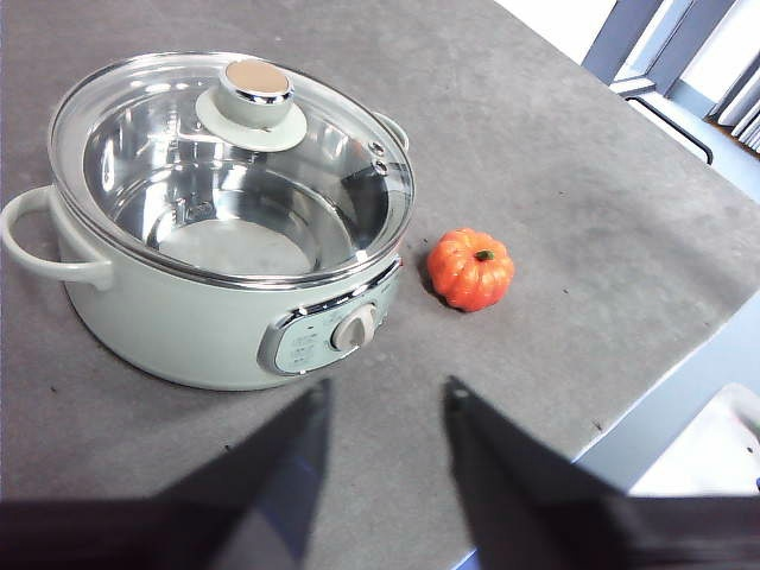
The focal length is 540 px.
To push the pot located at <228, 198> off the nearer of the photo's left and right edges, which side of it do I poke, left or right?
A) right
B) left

A

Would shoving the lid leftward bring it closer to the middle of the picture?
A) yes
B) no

B

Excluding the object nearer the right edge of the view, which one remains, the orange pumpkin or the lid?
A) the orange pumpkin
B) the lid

B

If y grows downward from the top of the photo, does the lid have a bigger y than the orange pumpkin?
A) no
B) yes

A

